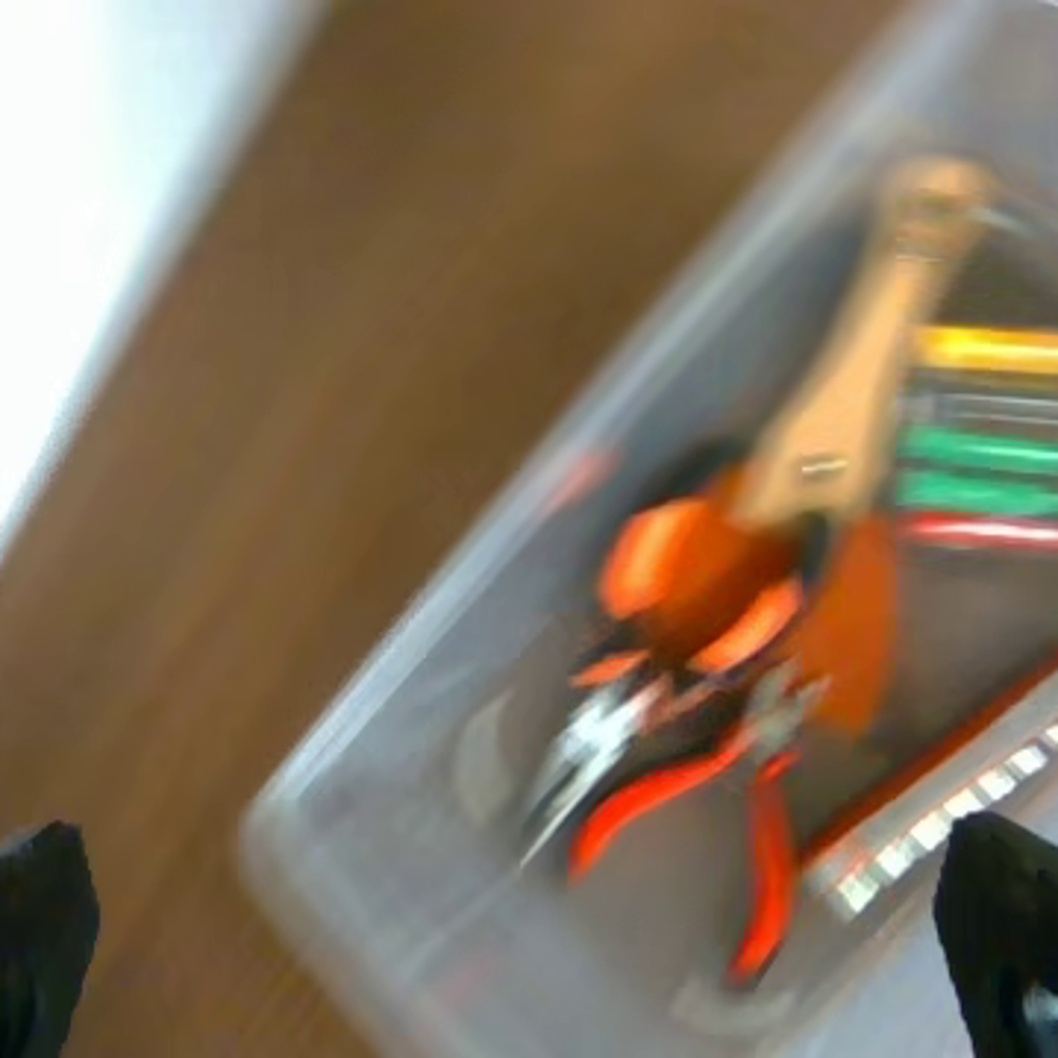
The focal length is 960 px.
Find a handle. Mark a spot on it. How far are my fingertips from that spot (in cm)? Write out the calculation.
Where the fingertips would meet: at (513, 869), depth ≈ 9.5 cm
Handle: at (824, 451), depth ≈ 31.9 cm
Ahead = object depth - fingertip depth = 31.9 - 9.5 = 22.4 cm
Right of the fingertips ≈ 10.2 cm
Down from the fingertips ≈ -6.1 cm
Straight-line distance = sqrt(ahead^2 + right^2 + down^2) = sqrt(22.4^2 + 10.2^2 + (-6.1)^2) = 25.4 cm
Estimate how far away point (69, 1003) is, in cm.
9.2
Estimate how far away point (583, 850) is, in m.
0.350
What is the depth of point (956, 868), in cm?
9.4
